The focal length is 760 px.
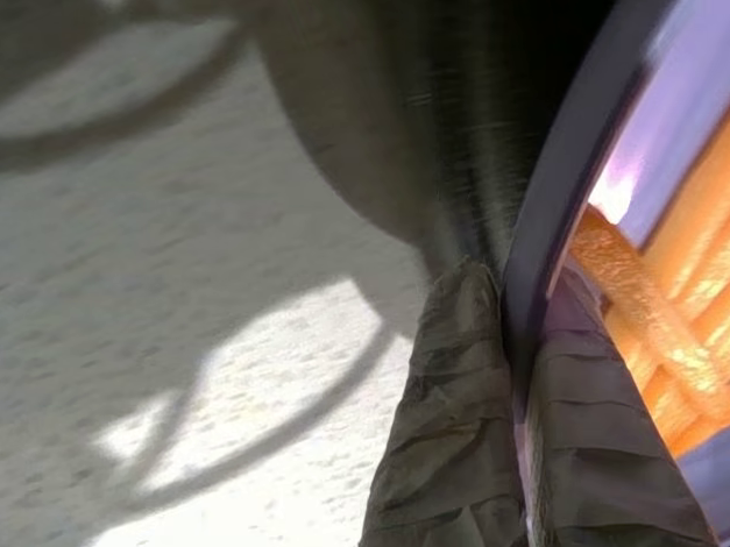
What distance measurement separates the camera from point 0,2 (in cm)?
14.0

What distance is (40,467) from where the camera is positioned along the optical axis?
6.99 inches

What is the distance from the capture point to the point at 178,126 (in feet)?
0.544

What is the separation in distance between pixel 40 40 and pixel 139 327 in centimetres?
6.4

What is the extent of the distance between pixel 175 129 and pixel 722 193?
0.383 feet

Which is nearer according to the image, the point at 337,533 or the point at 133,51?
the point at 133,51

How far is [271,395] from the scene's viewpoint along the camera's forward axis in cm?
20.8

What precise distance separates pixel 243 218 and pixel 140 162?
0.028 metres

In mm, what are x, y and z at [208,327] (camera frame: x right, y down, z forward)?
(-38, 14, 189)

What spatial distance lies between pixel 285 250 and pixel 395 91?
0.048 m

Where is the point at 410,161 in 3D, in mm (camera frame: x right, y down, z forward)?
(13, -29, 202)

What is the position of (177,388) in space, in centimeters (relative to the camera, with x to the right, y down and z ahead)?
(-4.6, 2.9, 19.1)

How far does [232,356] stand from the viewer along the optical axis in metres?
0.196

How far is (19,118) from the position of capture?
0.148m

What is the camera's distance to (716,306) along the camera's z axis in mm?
171

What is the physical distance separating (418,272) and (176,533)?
99mm

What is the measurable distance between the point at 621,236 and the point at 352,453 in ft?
0.397

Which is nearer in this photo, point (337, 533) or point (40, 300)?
point (40, 300)

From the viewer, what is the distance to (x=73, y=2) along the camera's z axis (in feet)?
0.479

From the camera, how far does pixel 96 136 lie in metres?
0.157
